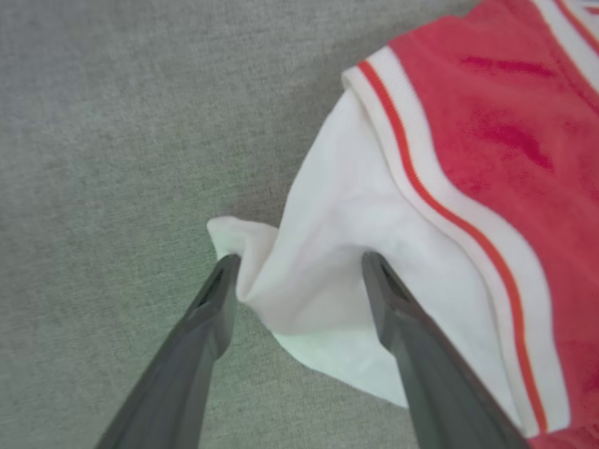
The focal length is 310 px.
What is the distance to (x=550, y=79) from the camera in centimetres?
11.3

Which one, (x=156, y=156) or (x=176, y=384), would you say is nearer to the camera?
(x=176, y=384)

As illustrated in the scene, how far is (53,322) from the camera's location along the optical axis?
0.448 feet

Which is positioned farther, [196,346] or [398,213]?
[398,213]

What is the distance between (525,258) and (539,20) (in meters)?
0.093

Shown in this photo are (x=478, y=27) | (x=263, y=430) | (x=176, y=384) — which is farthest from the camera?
(x=263, y=430)

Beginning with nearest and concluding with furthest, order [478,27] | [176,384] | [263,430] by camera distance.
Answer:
1. [176,384]
2. [478,27]
3. [263,430]

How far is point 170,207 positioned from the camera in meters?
0.132

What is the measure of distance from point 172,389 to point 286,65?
0.122 m

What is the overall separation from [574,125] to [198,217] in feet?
0.511

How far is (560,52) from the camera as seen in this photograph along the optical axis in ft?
0.362

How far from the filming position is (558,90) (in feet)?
0.366

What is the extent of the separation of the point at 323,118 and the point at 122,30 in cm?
8.9

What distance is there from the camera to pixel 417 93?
0.359ft

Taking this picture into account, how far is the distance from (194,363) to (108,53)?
12.6 cm

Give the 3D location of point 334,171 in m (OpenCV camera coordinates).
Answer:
(0.013, -0.019, 0.110)

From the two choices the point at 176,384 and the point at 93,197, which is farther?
the point at 93,197

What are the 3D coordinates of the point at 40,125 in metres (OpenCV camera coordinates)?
(-0.108, -0.042, 0.125)

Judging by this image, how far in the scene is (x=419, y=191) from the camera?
4.44 inches

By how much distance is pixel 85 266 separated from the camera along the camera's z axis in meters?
0.134

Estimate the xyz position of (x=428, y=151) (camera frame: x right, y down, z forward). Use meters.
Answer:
(0.048, -0.027, 0.112)

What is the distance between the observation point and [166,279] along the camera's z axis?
5.29 inches

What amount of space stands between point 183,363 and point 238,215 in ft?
0.238
